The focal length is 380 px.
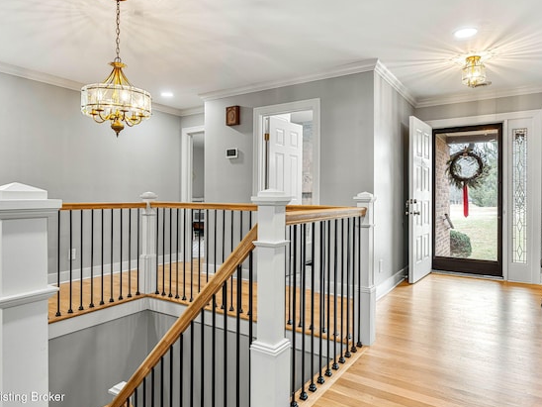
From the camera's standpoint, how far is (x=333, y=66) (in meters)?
3.94

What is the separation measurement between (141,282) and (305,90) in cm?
275

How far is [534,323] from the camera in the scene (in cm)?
333

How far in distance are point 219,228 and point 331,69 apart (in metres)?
2.30

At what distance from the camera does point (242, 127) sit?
4.77 metres

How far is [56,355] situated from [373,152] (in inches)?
135

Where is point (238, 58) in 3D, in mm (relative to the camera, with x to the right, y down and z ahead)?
(-322, -1446, 3769)

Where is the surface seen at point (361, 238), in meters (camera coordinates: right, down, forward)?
(0.65, 0.25, 2.70)

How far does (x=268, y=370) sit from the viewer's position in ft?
5.50

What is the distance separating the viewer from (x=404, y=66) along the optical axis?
3961 millimetres

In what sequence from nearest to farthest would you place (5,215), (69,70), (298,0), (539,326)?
(5,215) < (298,0) < (539,326) < (69,70)

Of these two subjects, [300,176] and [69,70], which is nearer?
[69,70]

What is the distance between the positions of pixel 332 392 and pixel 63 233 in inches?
148

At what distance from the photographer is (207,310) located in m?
3.43

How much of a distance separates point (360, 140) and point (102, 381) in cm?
344

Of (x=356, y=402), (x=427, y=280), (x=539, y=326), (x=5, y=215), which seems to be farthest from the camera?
(x=427, y=280)

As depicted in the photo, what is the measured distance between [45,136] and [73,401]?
286 centimetres

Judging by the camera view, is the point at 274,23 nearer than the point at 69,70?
Yes

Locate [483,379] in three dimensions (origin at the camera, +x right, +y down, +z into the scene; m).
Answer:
(1.31, 1.09, 2.32)

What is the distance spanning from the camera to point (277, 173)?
481 centimetres

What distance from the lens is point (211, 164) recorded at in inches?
199

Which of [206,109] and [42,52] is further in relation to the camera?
[206,109]

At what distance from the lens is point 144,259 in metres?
3.77
